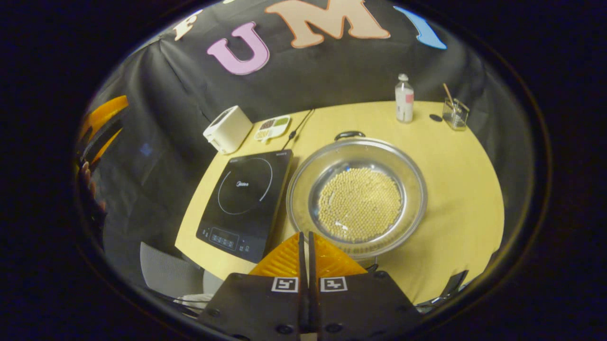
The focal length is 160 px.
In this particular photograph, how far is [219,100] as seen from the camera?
1.842 ft

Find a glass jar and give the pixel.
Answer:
(455, 113)

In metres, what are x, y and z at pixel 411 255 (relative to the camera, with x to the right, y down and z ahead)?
(0.206, 0.177, 0.196)

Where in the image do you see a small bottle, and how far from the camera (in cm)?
(404,98), 32.9 cm

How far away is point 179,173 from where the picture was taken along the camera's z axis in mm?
716

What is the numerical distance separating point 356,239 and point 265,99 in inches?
26.97

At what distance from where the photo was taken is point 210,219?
32.6cm

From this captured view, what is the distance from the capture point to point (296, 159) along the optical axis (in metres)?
0.470

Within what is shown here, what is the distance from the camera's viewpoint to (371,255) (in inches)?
7.73

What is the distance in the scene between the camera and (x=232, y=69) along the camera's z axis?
0.444 m

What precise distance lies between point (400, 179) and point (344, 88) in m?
0.468

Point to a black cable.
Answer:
(298,126)

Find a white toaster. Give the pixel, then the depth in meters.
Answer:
(228,129), 0.541 meters

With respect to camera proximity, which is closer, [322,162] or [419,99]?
[322,162]

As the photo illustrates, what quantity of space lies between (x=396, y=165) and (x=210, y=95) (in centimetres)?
79.4

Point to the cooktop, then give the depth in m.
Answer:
(246,203), 0.335 m

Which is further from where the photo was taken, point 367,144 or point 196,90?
point 196,90

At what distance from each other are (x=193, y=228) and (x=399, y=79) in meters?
0.888

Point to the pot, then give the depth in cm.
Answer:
(356, 198), 31.8 cm

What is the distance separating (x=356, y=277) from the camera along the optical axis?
0.202 feet

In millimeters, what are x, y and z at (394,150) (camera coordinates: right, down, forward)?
(197, -58, 286)

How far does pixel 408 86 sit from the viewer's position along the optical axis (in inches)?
11.65

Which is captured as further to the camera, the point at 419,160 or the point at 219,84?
the point at 219,84
